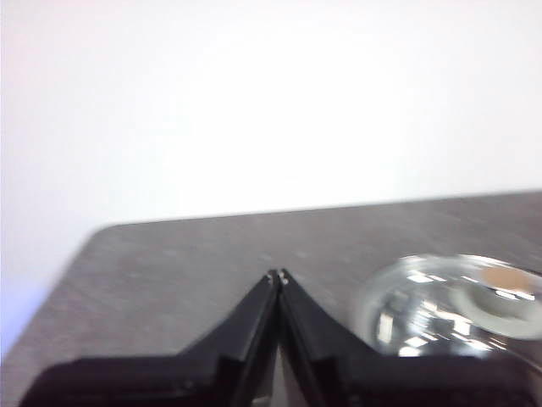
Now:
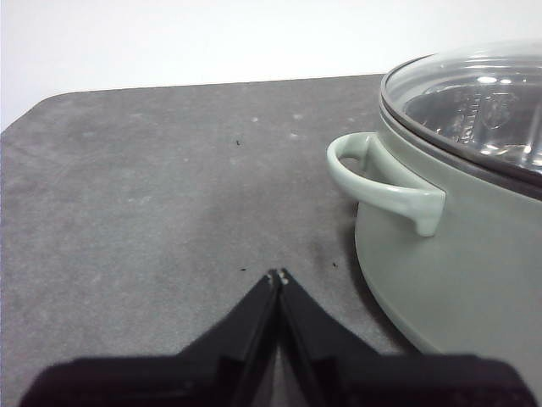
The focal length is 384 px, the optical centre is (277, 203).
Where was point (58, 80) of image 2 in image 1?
[104, 216]
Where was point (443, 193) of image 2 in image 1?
out of view
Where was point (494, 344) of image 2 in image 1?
out of view
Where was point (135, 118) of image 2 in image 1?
[168, 256]
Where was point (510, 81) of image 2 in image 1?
[444, 280]
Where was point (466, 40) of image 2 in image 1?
[440, 175]
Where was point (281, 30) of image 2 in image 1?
[286, 174]
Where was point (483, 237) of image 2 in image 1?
out of view
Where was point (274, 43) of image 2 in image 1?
[281, 183]
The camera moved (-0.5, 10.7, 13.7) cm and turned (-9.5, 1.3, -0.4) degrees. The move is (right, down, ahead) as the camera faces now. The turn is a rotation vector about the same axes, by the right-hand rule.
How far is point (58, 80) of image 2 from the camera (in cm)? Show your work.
Match in image 1: (104, 216)
Lens distortion: small
Without the rotation = (104, 216) rotated by (9.5, -1.3, 0.4) degrees = (92, 151)
Shift in y = 151 - 80 = 71 px
Pixels from centre = 151 - 203 = -52 px
Depth = (focal length * move down - pixels from centre * move ahead) / shift = (384 * 10.7 - (-52) * 13.7) / 71 = (4108.8 - (-712.4)) / 71 = 4821.2 / 71 = 67.9 cm
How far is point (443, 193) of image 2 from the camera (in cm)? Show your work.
Match in image 1: out of view, so can't triangulate
Depth by eye: about 16.7 cm
